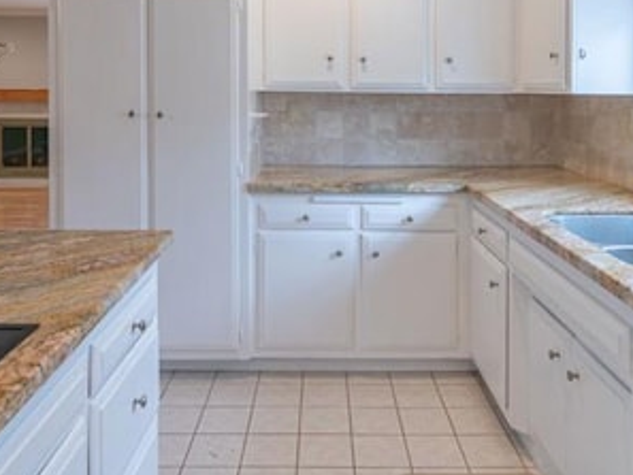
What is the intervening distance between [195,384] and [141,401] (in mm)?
1471

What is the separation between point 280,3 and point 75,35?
3.20 feet

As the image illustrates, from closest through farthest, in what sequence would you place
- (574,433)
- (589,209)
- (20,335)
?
1. (20,335)
2. (574,433)
3. (589,209)

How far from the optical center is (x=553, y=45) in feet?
9.53

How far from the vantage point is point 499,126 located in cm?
375

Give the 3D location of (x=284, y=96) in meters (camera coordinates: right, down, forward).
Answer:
(-0.17, -0.77, 3.70)

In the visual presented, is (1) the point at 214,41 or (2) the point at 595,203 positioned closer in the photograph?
(2) the point at 595,203

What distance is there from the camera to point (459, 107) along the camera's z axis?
3729 millimetres

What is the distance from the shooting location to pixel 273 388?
323cm

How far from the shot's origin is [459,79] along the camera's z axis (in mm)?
3387

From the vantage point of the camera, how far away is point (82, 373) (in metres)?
1.37

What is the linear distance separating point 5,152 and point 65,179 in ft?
23.4

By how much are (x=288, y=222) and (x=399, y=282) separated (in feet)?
1.92

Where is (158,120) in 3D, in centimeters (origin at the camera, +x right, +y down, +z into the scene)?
(-71, -54, 310)

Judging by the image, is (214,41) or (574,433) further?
(214,41)

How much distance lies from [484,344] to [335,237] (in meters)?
0.80

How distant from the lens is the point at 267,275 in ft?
10.7

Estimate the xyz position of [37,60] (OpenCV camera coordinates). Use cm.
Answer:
(-381, -242, 923)

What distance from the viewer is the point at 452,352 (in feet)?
11.0

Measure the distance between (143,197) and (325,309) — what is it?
985 mm

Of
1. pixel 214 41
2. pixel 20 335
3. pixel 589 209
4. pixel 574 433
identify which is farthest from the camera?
pixel 214 41

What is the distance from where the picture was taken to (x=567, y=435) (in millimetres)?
2090

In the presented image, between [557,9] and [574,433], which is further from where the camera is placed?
[557,9]
